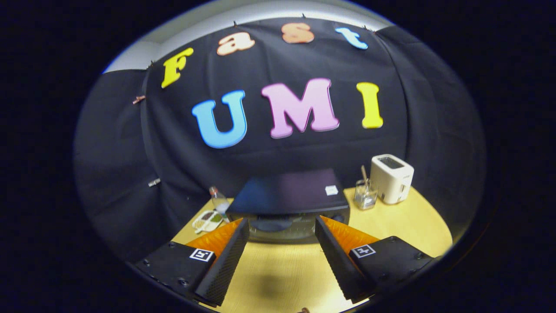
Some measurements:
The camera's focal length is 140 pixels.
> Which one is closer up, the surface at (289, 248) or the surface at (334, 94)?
the surface at (289, 248)
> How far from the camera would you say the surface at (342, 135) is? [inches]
approx. 28.9 inches
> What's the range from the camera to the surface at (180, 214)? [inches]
approx. 33.6 inches
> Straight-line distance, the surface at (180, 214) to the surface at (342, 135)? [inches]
approx. 52.9 inches
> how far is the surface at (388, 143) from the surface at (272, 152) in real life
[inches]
approx. 29.5 inches
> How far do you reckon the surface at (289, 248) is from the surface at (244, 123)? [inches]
approx. 27.8 inches
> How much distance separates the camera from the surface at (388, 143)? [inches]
approx. 28.8 inches
